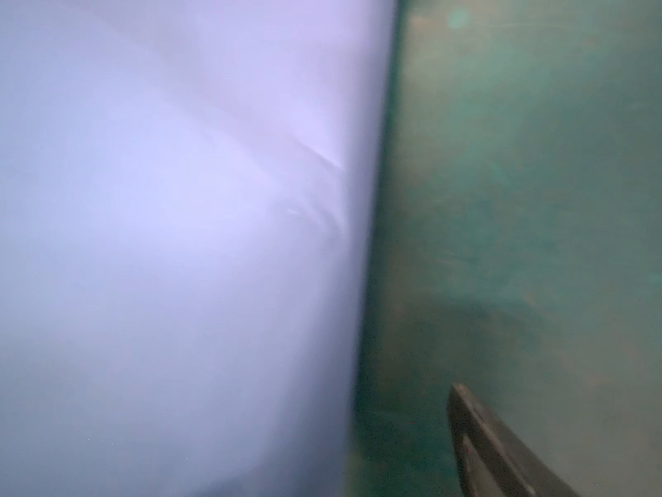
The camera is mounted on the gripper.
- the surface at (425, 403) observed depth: 0.119 m.
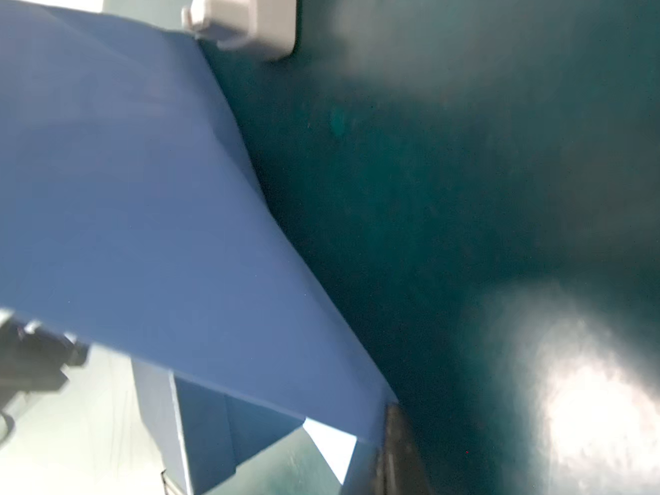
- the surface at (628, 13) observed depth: 0.078 m.
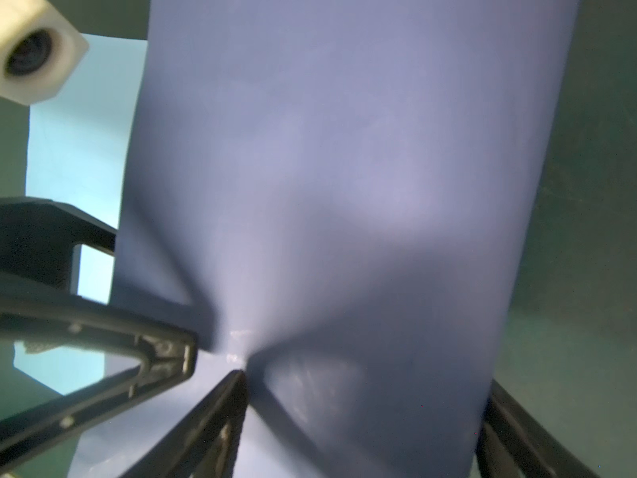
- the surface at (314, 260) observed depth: 0.084 m.
